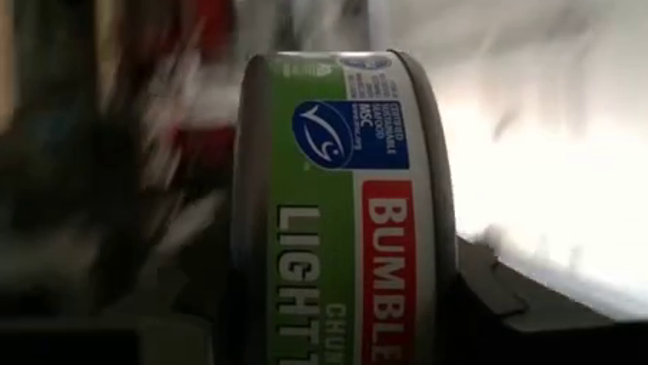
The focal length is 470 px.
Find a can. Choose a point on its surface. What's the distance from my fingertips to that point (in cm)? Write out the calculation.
Where the fingertips would meet: at (317, 221), depth ≈ 11.0 cm
Can: at (344, 228), depth ≈ 7.3 cm
Forward = object depth − fingertip depth = 7.3 − 11.0 = -3.7 cm
Right of the fingertips ≈ 0.1 cm
Down from the fingertips ≈ -0.5 cm
Total distance = √(forward² + right² + down²) = √((-3.7)² + 0.1² + (-0.5)²) = 3.7 cm
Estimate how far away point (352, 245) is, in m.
0.073
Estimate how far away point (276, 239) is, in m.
0.073
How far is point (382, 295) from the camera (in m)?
0.071
